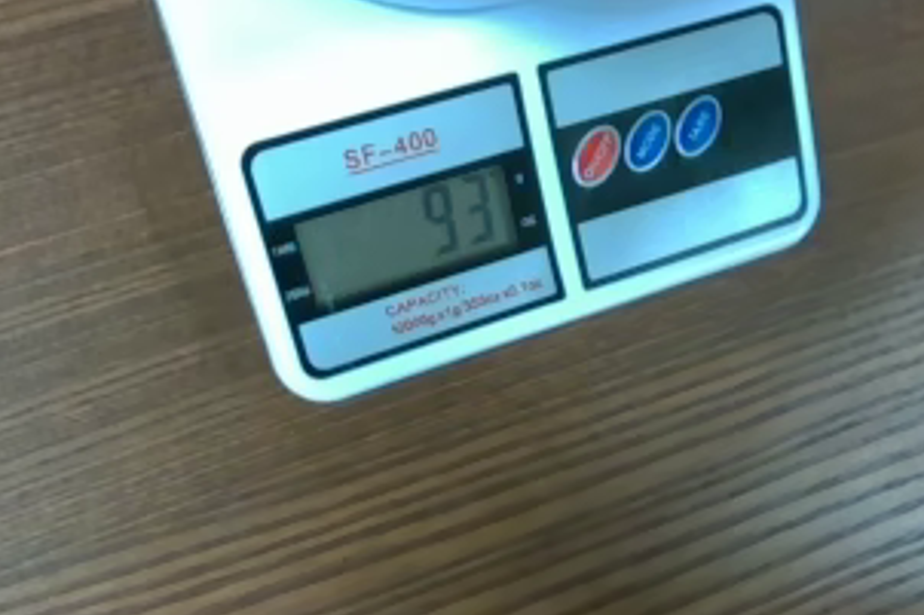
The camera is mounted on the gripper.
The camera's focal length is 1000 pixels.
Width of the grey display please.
19 millimetres.
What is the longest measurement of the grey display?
51 millimetres.
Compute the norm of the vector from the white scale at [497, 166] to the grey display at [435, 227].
21 millimetres.
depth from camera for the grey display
234 millimetres.
